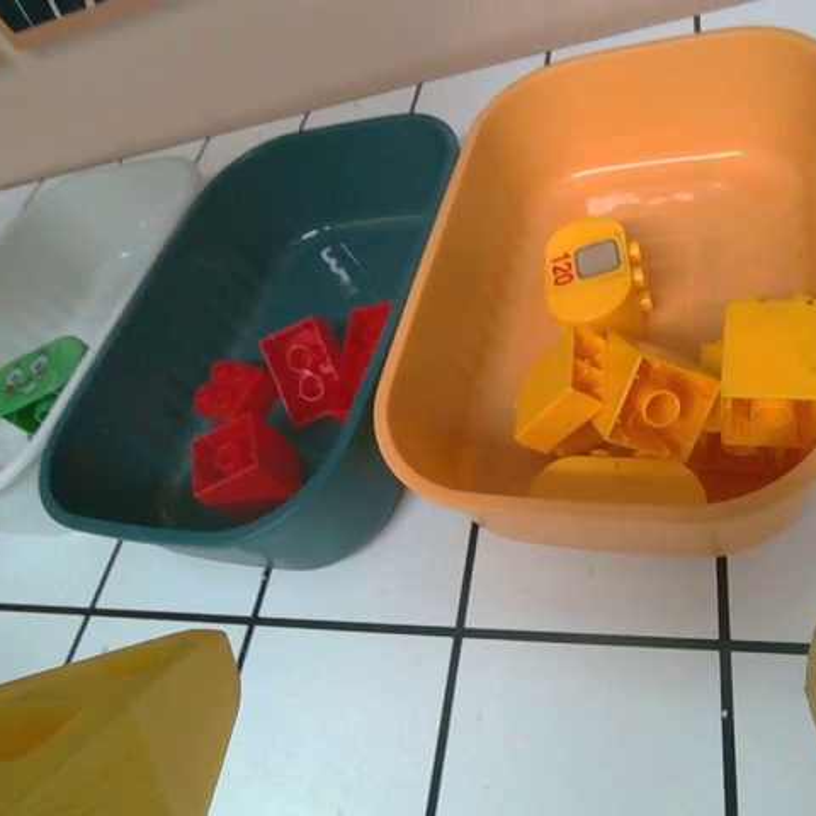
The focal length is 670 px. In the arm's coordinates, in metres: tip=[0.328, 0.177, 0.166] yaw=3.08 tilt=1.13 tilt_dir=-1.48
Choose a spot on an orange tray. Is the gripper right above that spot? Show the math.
Orange tray: pixel (641, 119)
Where the gripper would land: (671, 799)
Error right in the picture ≈ 0.039 m, ignoring height (the point only appears left of the landing spot because of the viewpoint)
Error up in the picture ≈ 0.299 m
Picture right, in the arm's axes = (cos(yaw), sin(yaw)) = (cos(3.08), sin(3.08)) = (-0.998, 0.062)
Picture up, in the arm's axes = (-sin(yaw), cos(yaw)) = (-0.062, -0.998)
Move = error right × picture right + error up × picture up = 0.039 × (-0.998, 0.062) + 0.299 × (-0.062, -0.998) = (-0.057, -0.296) m
Target = tip + move = (0.328, 0.177) + (-0.057, -0.296) = (0.271, -0.119) m
Length of the move = √((-0.057)² + (-0.296)²) = 0.301 m
Lined up (within 0.02 m)? 0.301 ≥ 0.02, so no
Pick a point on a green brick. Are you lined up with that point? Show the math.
Green brick: pixel (28, 378)
Where the gripper would land: (671, 799)
Error right in the picture ≈ -0.281 m
Error up in the picture ≈ 0.191 m
Picture right, in the arm's axes = (cos(yaw), sin(yaw)) = (cos(3.08), sin(3.08)) = (-0.998, 0.062)
Picture up, in the arm's axes = (-sin(yaw), cos(yaw)) = (-0.062, -0.998)
Move = error right × picture right + error up × picture up = -0.281 × (-0.998, 0.062) + 0.191 × (-0.062, -0.998) = (0.269, -0.208) m
Target = tip + move = (0.328, 0.177) + (0.269, -0.208) = (0.597, -0.031) m
Length of the move = √(0.269² + (-0.208)²) = 0.340 m
Lined up (within 0.02 m)? 0.340 ≥ 0.02, so no
